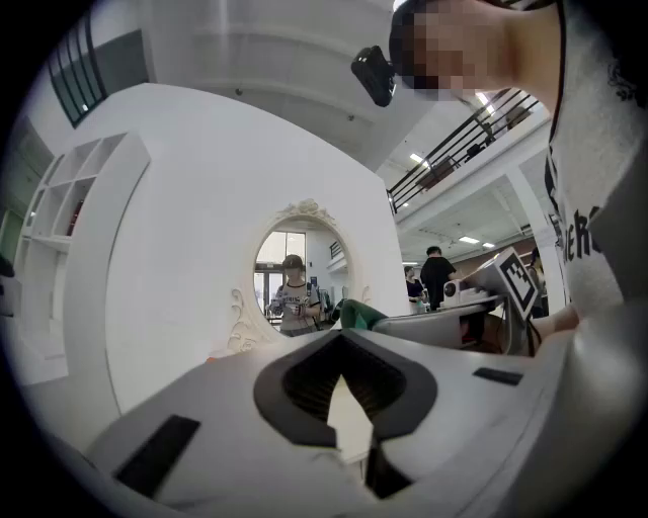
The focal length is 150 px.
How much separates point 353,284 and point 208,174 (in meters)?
0.94

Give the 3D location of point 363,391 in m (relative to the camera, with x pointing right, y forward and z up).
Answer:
(0.023, 0.082, -0.089)

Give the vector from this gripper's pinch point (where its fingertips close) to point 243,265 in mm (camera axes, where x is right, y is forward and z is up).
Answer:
(-357, 466, 23)

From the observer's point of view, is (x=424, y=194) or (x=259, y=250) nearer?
(x=259, y=250)

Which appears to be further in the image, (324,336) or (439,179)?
(439,179)

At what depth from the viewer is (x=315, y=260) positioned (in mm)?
745

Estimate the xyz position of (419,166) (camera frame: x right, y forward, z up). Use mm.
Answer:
(1815, 2535, 1847)

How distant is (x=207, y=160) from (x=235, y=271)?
663 mm

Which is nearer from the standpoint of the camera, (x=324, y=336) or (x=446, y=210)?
(x=324, y=336)

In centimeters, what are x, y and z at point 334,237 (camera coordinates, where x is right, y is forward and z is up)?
(2.9, 78.3, 10.9)

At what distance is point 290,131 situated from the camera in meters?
0.90

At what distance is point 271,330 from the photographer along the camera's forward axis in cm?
54.9

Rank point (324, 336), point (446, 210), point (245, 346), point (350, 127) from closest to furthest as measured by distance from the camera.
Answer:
point (324, 336)
point (245, 346)
point (446, 210)
point (350, 127)

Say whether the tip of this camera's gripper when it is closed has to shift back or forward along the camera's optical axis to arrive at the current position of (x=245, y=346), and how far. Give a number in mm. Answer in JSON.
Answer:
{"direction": "forward", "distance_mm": 393}

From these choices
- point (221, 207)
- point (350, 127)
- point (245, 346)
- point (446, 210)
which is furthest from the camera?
point (350, 127)

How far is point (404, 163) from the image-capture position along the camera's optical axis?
3.54 meters

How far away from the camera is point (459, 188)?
75.66 inches

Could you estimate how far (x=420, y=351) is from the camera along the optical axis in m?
0.06

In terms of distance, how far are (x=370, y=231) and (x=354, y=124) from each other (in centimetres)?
318.5

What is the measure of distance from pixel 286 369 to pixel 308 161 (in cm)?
105.6

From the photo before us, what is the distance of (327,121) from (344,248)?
330.4 cm

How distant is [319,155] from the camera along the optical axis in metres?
0.92

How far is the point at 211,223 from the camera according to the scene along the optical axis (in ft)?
1.89

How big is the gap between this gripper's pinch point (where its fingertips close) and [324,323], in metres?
0.59

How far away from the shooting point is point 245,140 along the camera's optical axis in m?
0.74

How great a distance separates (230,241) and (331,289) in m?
0.51

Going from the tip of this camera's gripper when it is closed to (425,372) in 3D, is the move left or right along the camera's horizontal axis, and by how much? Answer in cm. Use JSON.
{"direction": "right", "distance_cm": 3.2}
